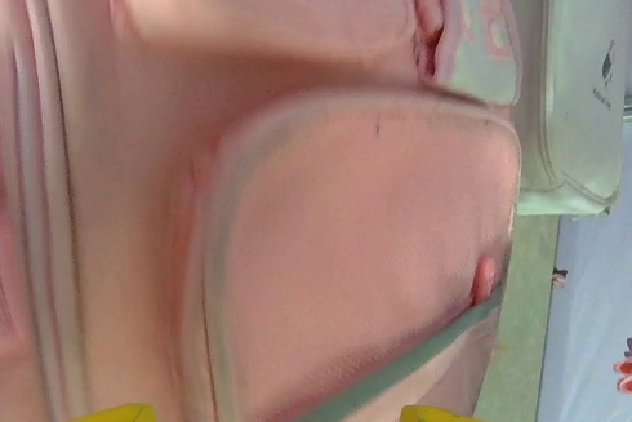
1. How far from the tips of my gripper is the white case at <581, 72>? Answer in a sentence.
Right now, the white case at <581, 72> is 41 cm from the gripper tips.
